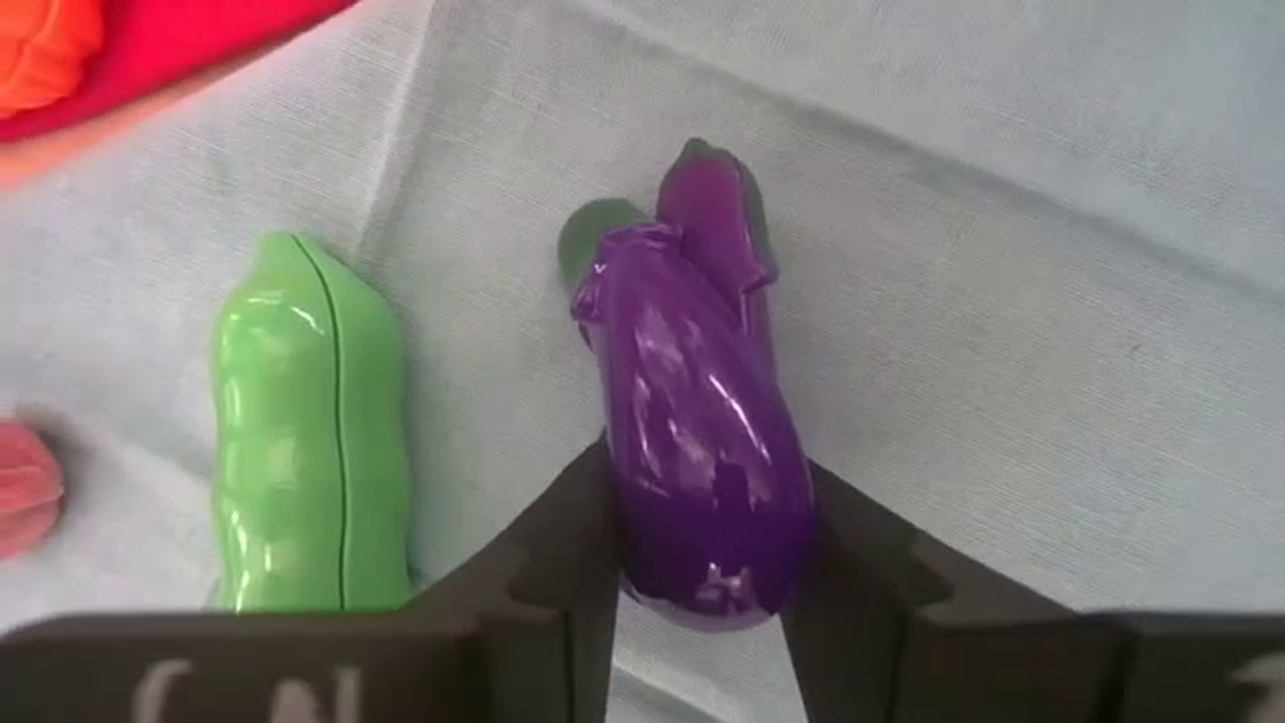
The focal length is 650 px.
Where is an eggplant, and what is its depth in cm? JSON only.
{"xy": [693, 412], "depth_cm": 7.9}
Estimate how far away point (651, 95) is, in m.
0.12
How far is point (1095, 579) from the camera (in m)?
0.11
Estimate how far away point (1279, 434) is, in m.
0.11
